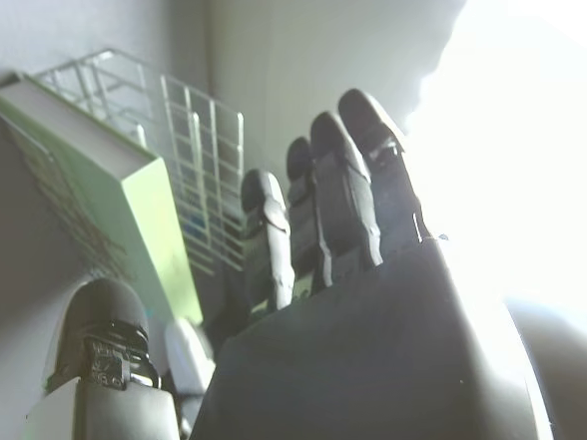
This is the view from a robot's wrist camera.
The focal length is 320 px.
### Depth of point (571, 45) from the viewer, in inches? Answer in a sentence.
The depth is 11.0 inches.

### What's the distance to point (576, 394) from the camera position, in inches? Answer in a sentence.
I'd say 22.9 inches.

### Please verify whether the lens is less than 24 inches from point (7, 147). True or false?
True.

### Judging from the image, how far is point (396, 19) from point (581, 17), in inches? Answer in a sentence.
That's roughly 6.1 inches.

